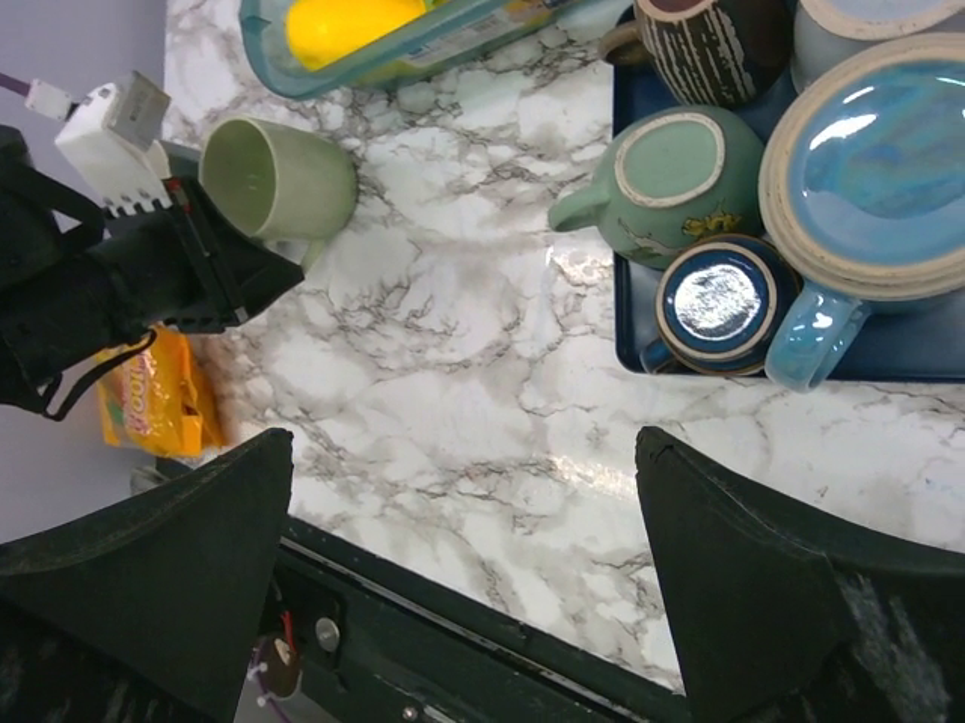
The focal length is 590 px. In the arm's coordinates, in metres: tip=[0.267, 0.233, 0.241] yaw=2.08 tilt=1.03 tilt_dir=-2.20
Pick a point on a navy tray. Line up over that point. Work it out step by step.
Navy tray: at (909, 347)
Going straight down, the gripper lands at: (708, 402)
Error right in the image ≈ 0.094 m
Error up in the image ≈ 0.027 m
Image right, in the arm's axes = (cos(yaw), sin(yaw)) = (cos(2.08), sin(2.08)) = (-0.487, 0.873)
Image up, in the arm's axes = (-sin(yaw), cos(yaw)) = (-0.873, -0.487)
Move = error right * image right + error up * image up = 0.094 * (-0.487, 0.873) + 0.027 * (-0.873, -0.487) = (-0.069, 0.069) m
New position = tip + move = (0.267, 0.233) + (-0.069, 0.069) = (0.198, 0.302) m
Length of the move = sqrt((-0.069)^2 + 0.069^2) = 0.098 m
Lined up before the move (within 0.02 m)? 0.098 >= 0.02, so no
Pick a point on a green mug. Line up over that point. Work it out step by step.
Green mug: at (674, 179)
Going straight down, the gripper lands at: (708, 402)
Error right in the image ≈ 0.007 m (measured in the arm's xy plane; from this camera angle, the point appears left of the landing spot)
Error up in the image ≈ 0.105 m
Image right, in the arm's axes = (cos(yaw), sin(yaw)) = (cos(2.08), sin(2.08)) = (-0.487, 0.873)
Image up, in the arm's axes = (-sin(yaw), cos(yaw)) = (-0.873, -0.487)
Move = error right * image right + error up * image up = 0.007 * (-0.487, 0.873) + 0.105 * (-0.873, -0.487) = (-0.095, -0.045) m
New position = tip + move = (0.267, 0.233) + (-0.095, -0.045) = (0.172, 0.188) m
Length of the move = sqrt((-0.095)^2 + (-0.045)^2) = 0.105 m
Lined up before the move (within 0.02 m)? 0.105 >= 0.02, so no
